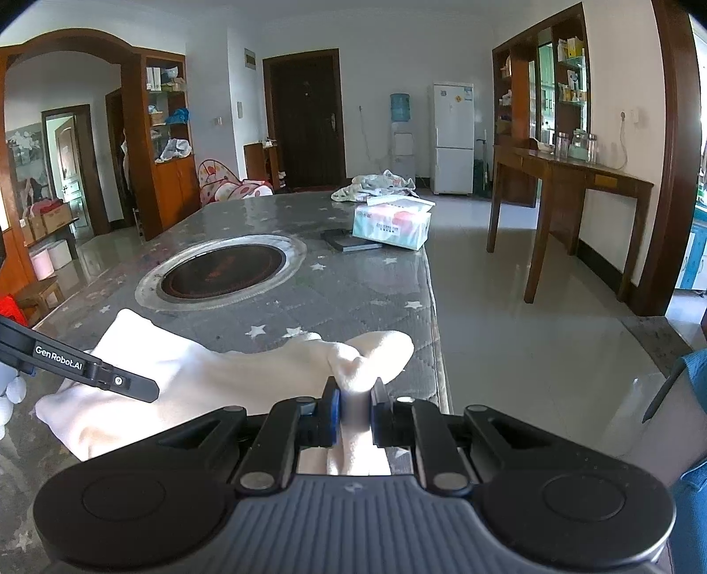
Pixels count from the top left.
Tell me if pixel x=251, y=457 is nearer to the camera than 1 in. No.
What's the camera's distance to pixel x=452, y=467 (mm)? Its depth is about 58 mm.
